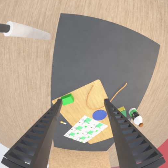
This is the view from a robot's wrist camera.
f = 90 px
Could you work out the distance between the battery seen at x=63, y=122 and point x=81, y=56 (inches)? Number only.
17.2

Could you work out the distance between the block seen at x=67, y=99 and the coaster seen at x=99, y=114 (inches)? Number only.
9.1

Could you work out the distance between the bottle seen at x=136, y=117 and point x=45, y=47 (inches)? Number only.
44.4

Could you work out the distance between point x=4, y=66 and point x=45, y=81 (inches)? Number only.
31.2

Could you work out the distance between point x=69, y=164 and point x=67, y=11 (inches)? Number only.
63.4

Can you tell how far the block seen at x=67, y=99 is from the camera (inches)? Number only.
17.5

